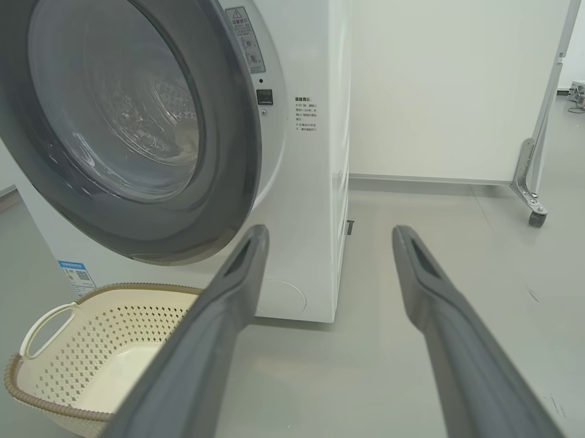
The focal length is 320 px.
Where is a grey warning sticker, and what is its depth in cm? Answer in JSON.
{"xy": [250, 39], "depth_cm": 39.5}
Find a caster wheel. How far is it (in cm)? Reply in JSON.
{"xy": [537, 218], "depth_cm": 95.7}
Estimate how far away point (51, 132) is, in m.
0.495
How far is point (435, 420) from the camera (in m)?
0.493
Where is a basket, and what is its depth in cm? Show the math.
Position in the image: (73, 379)
Opposite edges: (43, 411), (134, 283)
Apparent size = √((134 - 43)² + (411 - 283)²) = 157 px
Real size ≈ 22.7 cm
Distance = focal length × real size / apparent size = 320 × 22.7 / 157 = 46.3 cm
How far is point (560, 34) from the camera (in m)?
0.844
